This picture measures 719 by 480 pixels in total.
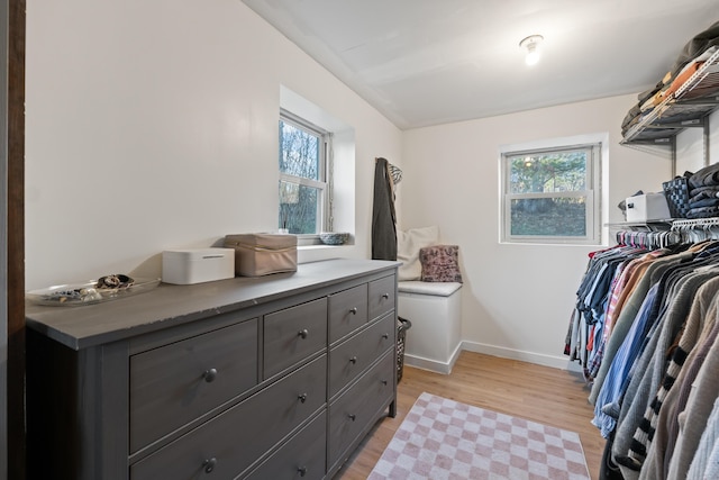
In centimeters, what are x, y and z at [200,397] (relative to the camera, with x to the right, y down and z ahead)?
(-40, 40, 78)

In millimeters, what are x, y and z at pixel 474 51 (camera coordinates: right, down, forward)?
(682, -1117, 1816)

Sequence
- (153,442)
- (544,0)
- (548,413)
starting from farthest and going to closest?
1. (548,413)
2. (544,0)
3. (153,442)

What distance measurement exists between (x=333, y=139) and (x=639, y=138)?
2.30 metres

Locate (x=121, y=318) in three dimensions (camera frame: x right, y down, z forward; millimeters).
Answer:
(-520, 172, 672)

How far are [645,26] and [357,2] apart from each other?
149 centimetres

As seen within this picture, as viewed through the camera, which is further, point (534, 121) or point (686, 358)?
point (534, 121)

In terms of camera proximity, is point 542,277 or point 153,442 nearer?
point 153,442

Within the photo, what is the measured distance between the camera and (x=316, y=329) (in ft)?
3.88

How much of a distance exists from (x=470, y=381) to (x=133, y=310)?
2.35 metres

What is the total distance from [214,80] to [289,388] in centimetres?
130

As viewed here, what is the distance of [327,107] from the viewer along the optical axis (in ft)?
6.78

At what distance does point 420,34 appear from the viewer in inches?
65.7

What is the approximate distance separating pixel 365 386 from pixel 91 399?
3.91ft

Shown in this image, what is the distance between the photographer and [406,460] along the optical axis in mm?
1551

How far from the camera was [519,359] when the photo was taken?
277 cm

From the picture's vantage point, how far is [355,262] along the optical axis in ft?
6.30

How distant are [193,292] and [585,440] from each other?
2172 millimetres

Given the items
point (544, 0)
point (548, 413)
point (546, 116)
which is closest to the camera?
point (544, 0)

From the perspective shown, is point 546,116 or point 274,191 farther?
point 546,116

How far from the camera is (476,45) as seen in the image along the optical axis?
176 centimetres

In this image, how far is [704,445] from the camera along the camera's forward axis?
2.06ft

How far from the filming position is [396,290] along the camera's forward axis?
1870mm
